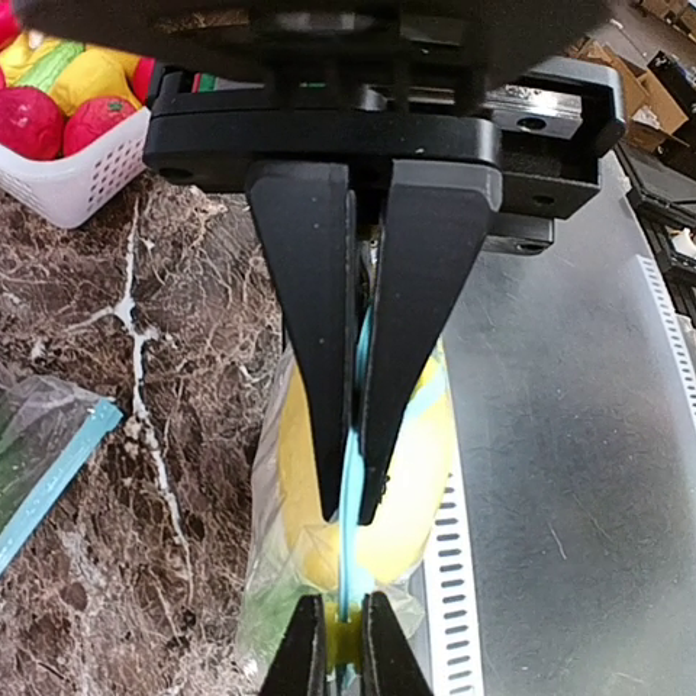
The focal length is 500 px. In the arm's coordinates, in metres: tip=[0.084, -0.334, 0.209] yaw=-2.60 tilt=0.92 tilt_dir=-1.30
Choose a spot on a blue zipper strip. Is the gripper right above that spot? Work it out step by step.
Blue zipper strip: pixel (350, 563)
Where the gripper would land: (344, 613)
Offset right in the image ≈ 0.000 m
Offset up in the image ≈ 0.012 m
Image right, in the arm's axes = (cos(yaw), sin(yaw)) = (cos(-2.60), sin(-2.60)) = (-0.857, -0.516)
Image up, in the arm's axes = (-sin(yaw), cos(yaw)) = (0.516, -0.857)
Move = offset right · image right + offset up · image up = 0.000 · (-0.857, -0.516) + 0.012 · (0.516, -0.857) = (0.006, -0.010) m
New position = tip + move = (0.084, -0.334) + (0.006, -0.010) = (0.090, -0.344) m
Distance to move = √(0.006² + (-0.010)²) = 0.012 m
Lined up (within 0.02 m)? 0.012 < 0.02, so yes
